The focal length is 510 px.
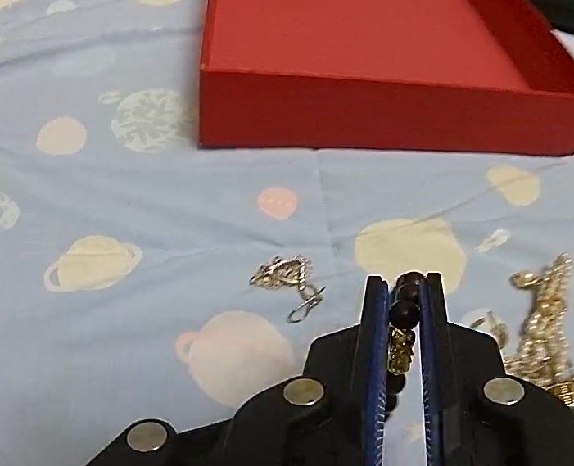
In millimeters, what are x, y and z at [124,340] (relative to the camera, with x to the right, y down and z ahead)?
(-66, 43, 194)

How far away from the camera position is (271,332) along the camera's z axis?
204 millimetres

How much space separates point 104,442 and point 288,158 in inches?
6.55

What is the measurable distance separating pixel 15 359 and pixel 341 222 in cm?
16.2

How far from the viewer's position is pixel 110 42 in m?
0.311

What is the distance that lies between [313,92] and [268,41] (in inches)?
4.56

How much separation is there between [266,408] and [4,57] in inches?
12.42

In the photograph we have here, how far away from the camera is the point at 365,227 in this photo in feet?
0.793

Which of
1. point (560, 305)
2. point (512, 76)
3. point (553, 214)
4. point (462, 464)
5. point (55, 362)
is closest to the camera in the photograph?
point (462, 464)

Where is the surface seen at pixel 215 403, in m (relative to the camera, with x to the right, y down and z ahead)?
(-0.029, 0.064, 0.183)

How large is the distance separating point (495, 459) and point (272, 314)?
146mm

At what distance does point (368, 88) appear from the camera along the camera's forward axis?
0.773 feet

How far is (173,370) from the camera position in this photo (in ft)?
0.620

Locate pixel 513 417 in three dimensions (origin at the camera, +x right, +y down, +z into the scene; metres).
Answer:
(0.033, 0.030, 0.069)

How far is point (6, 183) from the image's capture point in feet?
0.763

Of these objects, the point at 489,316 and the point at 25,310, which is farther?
the point at 489,316

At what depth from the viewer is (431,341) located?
9.4 centimetres

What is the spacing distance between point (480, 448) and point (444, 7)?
0.417 metres

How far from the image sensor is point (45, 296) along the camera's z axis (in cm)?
20.0

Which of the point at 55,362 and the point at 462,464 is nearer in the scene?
the point at 462,464

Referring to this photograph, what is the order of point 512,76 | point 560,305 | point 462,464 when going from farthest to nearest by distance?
point 512,76 → point 560,305 → point 462,464

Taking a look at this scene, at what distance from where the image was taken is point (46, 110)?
0.267 m

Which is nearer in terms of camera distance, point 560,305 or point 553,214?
point 560,305
